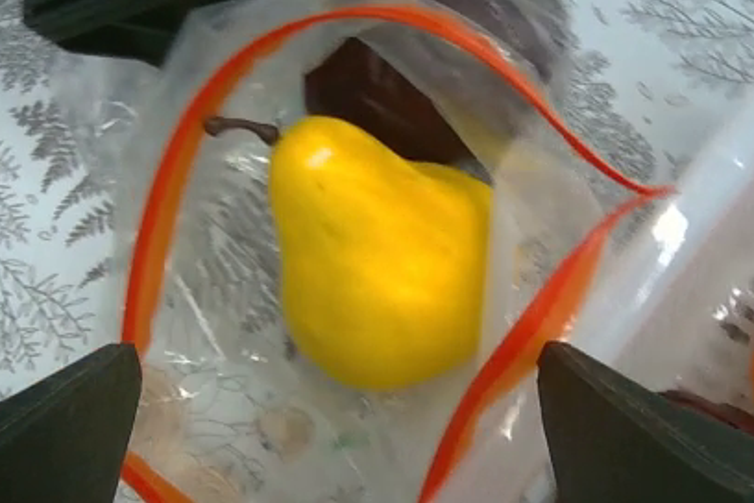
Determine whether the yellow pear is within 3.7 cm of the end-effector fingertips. No
